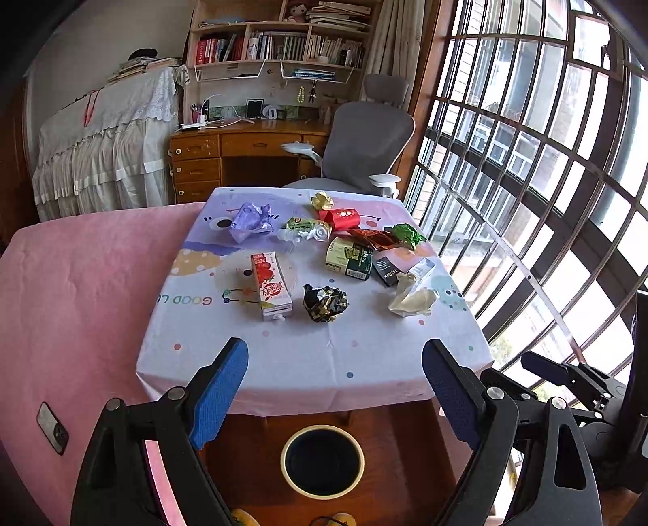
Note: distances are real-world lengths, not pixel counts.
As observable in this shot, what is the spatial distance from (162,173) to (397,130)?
62.73 inches

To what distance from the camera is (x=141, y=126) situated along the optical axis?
1.06 m

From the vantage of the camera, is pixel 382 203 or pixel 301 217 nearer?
pixel 301 217

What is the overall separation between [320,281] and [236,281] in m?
0.17

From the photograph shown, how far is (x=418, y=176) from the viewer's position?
1263 mm

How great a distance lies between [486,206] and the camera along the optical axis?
2.548 feet

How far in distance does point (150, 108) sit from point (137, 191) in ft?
2.00

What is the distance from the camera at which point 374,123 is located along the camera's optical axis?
3.825ft

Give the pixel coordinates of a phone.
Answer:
[53,428]

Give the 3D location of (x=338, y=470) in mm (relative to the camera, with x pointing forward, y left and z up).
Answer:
(662, -33, -658)

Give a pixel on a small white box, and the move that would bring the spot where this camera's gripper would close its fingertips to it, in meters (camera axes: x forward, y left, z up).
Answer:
(421, 268), offset (0.412, -0.213, 0.055)

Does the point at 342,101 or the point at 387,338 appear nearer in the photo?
the point at 387,338

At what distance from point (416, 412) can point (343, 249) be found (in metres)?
0.84

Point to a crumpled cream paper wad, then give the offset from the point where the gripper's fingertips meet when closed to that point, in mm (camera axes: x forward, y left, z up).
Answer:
(412, 296), offset (322, -159, -2)

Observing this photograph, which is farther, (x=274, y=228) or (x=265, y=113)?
(x=265, y=113)

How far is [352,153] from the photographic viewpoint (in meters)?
1.28

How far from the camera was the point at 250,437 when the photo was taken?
2.473 ft

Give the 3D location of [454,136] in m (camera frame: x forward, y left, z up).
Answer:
(0.899, -0.575, 0.644)

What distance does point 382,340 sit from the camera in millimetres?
409

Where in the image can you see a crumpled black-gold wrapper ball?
(325,304)

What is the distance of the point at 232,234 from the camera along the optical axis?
0.53m
